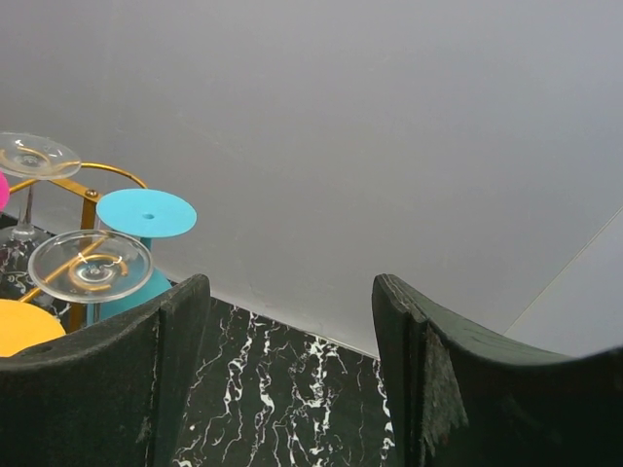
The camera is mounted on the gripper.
The surface at column 166, row 35 and the surface at column 428, row 31 are thirty-eight centimetres apart.
Taking depth into account, the surface at column 568, row 305 and the surface at column 121, row 292 are sixty-four centimetres apart.
From where the picture was taken, the surface at column 568, row 305 is about sixty centimetres away.
The surface at column 586, row 349 lies at a distance from the surface at column 366, row 146 of about forty-seven centimetres.
When the surface at column 428, row 31 and the surface at column 121, row 292 are compared by distance to the camera, the closer is the surface at column 121, row 292.
The distance from the camera to the surface at column 366, row 146 is sixty centimetres.
